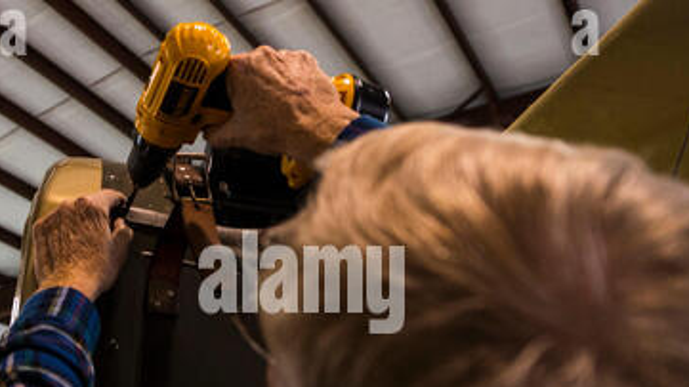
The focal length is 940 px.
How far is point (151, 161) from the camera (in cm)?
95.5
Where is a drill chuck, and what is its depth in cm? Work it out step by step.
Location: (147, 162)
Opposite edges: (136, 187), (153, 145)
Apparent span = sqrt((153 - 136)^2 + (187 - 145)^2) = 45 px
Physical span: about 4.6 cm
Distance from the camera = focal length * physical span / apparent span = 940 * 4.6 / 45 = 96.1 cm
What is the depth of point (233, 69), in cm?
89.6
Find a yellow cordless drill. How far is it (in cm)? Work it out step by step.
Location: (207, 103)
Opposite edges: (136, 111), (386, 92)
Apparent span = sqrt((386 - 136)^2 + (111 - 92)^2) = 251 px
Physical span: about 24.1 cm
Distance from the camera = focal length * physical span / apparent span = 940 * 24.1 / 251 = 90.3 cm
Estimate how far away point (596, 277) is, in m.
0.483
